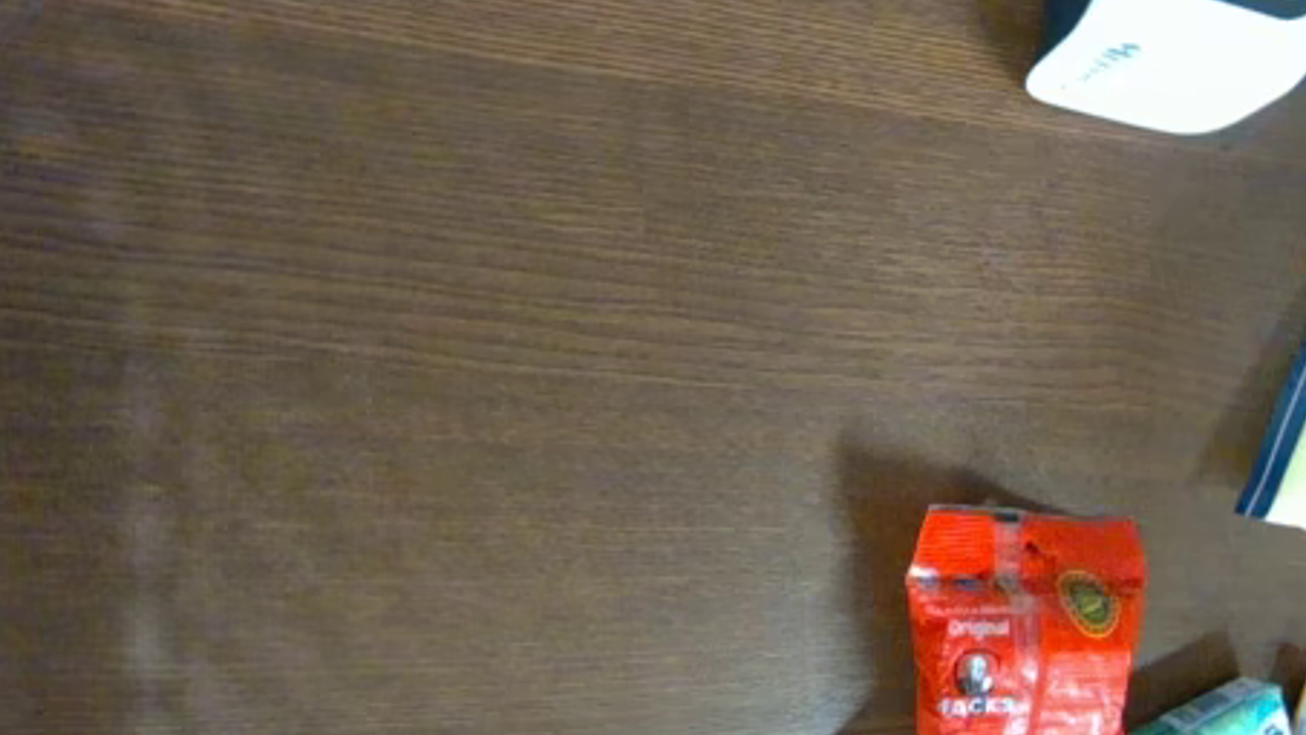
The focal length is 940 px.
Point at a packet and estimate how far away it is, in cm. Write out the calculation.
Location: (1027, 583)
Edges: (918, 701), (1119, 724)
Apparent span = √((1119 - 918)² + (724 - 701)²) = 202 px
True span ≈ 7.7 cm
Depth = focal length · true span / apparent span = 940 · 7.7 / 202 = 35.8 cm
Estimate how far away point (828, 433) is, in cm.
35.7
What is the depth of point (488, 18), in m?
0.314
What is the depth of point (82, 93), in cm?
29.0
